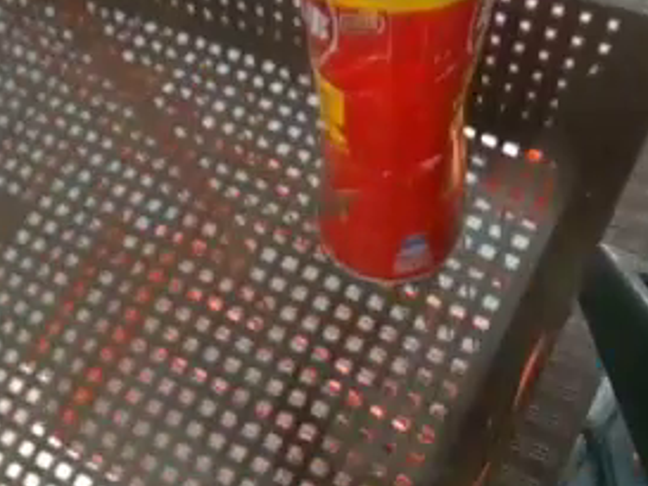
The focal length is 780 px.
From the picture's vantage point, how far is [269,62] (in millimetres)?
405

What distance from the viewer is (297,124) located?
1.280ft

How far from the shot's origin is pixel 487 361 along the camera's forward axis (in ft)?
1.093

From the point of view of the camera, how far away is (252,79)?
402 mm
